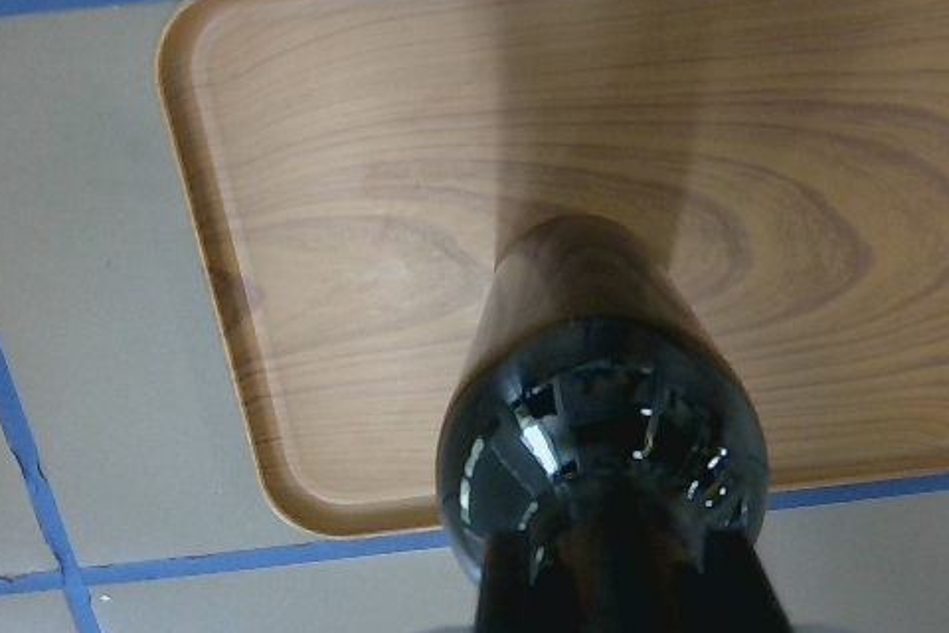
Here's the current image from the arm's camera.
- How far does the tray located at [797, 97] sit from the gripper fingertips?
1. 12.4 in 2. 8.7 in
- 2
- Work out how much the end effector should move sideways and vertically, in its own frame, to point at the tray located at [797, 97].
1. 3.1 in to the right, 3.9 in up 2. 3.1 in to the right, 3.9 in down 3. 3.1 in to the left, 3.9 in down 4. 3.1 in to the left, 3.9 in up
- 1
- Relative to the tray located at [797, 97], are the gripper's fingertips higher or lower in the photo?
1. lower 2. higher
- 1
